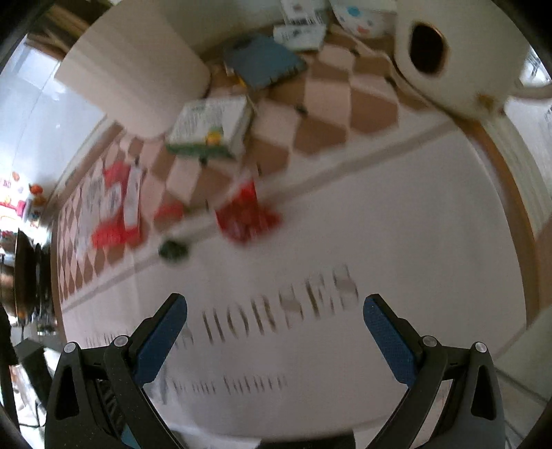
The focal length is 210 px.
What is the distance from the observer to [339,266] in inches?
6.03

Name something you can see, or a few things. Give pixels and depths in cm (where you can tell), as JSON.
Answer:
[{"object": "small dark green scrap", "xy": [172, 249], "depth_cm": 19.9}, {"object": "blue booklet", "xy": [263, 62], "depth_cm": 20.1}, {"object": "red wrapper", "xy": [247, 217], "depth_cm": 17.6}, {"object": "cream kettle", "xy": [445, 58]}, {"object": "white paper roll", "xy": [135, 79], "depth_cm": 15.2}]

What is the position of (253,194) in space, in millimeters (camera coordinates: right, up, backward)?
(-18, 32, -172)

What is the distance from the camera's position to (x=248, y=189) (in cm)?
17.2

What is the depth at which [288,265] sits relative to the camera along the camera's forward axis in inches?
6.50

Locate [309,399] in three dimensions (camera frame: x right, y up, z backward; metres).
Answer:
(0.029, -0.141, -0.137)

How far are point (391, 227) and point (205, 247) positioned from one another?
0.533ft

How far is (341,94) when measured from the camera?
177mm

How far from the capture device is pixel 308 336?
0.15 metres

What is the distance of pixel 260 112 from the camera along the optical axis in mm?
206

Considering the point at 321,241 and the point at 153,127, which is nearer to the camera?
the point at 321,241

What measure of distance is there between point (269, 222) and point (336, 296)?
79 mm

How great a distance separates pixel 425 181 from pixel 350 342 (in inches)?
5.70

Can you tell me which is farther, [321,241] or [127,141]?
[127,141]

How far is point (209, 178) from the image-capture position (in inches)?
8.22

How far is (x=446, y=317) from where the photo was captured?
118mm

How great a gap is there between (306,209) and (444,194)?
4.85 inches

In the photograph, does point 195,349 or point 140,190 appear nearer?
point 195,349
